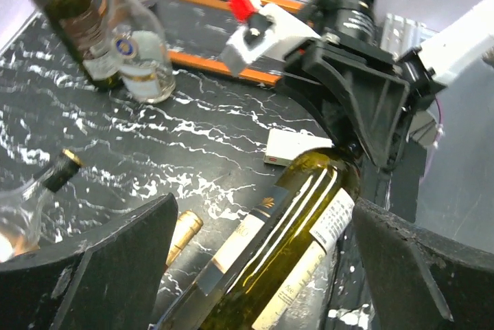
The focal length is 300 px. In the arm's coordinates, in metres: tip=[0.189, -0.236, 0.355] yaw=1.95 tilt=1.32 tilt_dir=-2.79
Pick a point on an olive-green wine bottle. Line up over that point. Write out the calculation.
Olive-green wine bottle: at (75, 20)
Going straight down, the gripper lands at: (250, 238)
Gap right in the picture: about -0.252 m
Gap up in the picture: about 0.320 m
Picture right, in the arm's axes = (cos(yaw), sin(yaw)) = (cos(1.95), sin(1.95)) = (-0.370, 0.929)
Picture up, in the arm's axes = (-sin(yaw), cos(yaw)) = (-0.929, -0.370)
Move = gap right * picture right + gap up * picture up = -0.252 * (-0.370, 0.929) + 0.320 * (-0.929, -0.370) = (-0.204, -0.353) m
Goal = tip + move = (0.189, -0.236) + (-0.204, -0.353) = (-0.015, -0.589) m
Distance to move = sqrt((-0.204)^2 + (-0.353)^2) = 0.408 m
Lined up already (within 0.02 m)? 0.408 >= 0.02, so no
